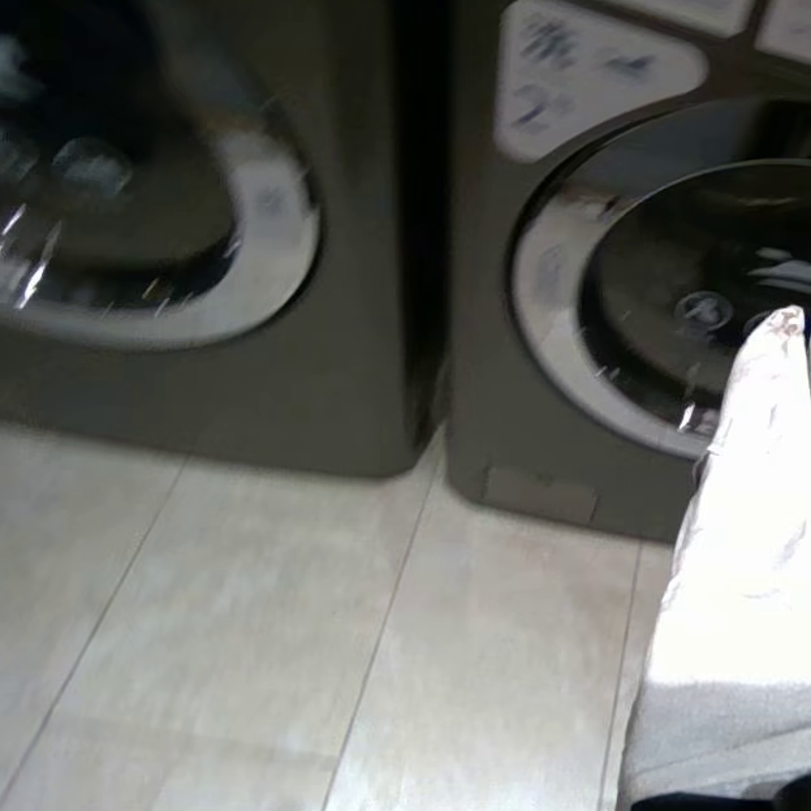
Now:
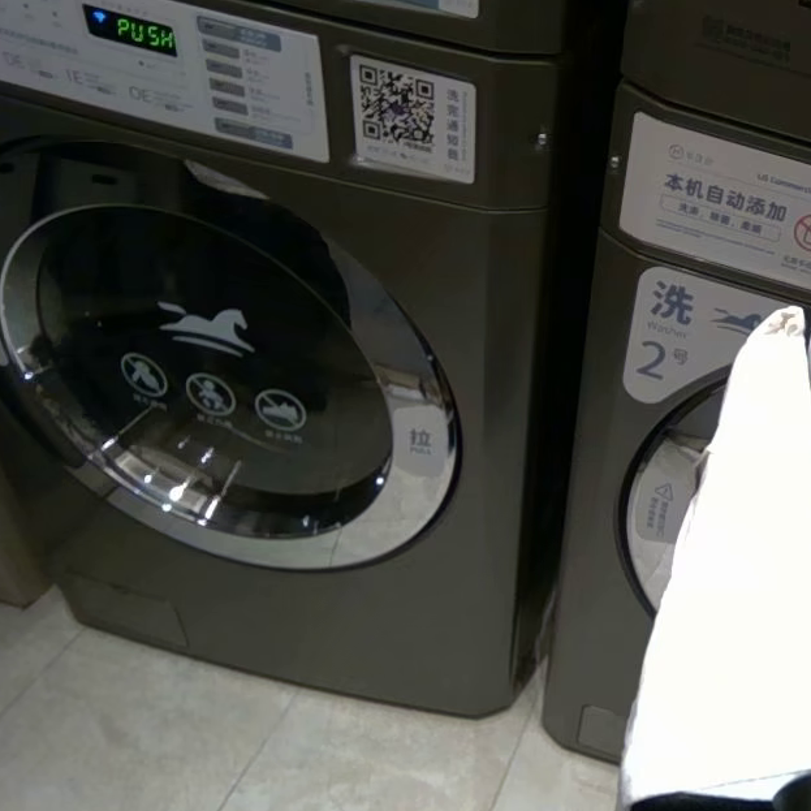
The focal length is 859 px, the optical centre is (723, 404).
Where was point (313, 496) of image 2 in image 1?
[157, 262]
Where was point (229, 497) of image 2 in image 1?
[57, 264]
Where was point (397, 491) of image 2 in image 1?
[255, 257]
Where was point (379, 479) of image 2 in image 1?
[231, 245]
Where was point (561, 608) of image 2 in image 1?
[454, 373]
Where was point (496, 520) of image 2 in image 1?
[373, 285]
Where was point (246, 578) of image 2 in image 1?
[99, 353]
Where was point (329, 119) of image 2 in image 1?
out of view
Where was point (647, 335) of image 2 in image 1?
[523, 79]
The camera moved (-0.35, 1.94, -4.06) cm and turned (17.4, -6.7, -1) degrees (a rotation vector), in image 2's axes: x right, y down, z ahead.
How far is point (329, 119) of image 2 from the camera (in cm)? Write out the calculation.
Same point in image 1: out of view, so can't triangulate
Estimated depth ≈ 69.4 cm
